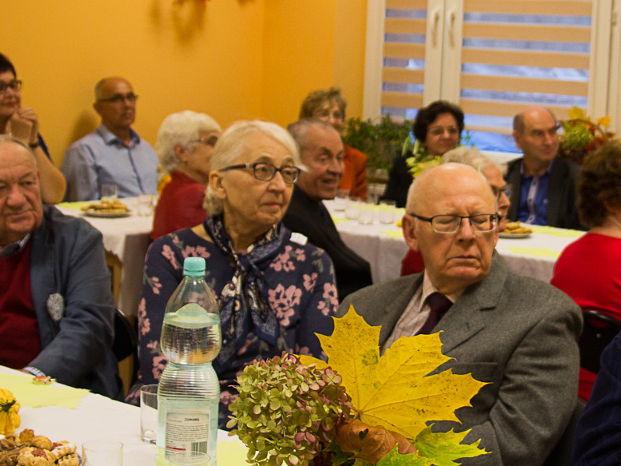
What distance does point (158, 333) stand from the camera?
286 cm

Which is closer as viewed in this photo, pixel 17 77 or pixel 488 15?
pixel 17 77

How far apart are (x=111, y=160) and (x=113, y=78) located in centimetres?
50

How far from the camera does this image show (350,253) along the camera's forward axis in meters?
4.30

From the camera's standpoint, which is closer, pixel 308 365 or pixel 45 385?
pixel 308 365

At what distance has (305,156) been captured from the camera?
4687mm

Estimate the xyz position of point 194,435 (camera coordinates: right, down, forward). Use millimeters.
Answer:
(-185, 324, 1822)

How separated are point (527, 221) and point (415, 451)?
4529 mm

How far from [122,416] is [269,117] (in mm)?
5751

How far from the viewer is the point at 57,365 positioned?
2.95m

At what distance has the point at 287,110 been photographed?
7859mm

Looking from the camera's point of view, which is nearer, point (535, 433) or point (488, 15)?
point (535, 433)

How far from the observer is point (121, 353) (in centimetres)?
344

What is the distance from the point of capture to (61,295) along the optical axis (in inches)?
123

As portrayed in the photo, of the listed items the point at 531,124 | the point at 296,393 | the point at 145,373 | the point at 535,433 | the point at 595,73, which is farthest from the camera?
the point at 595,73

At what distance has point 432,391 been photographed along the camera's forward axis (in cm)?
148

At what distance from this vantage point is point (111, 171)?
649 centimetres

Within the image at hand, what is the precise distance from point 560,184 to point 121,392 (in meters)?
2.88

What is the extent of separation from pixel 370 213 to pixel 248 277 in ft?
8.42

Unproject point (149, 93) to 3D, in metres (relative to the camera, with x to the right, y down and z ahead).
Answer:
(-1.00, -0.87, 7.06)

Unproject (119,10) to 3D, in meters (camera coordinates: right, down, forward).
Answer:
(-1.14, -1.33, 6.82)

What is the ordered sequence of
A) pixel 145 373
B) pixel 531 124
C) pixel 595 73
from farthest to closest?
pixel 595 73, pixel 531 124, pixel 145 373

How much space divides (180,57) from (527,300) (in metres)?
5.21
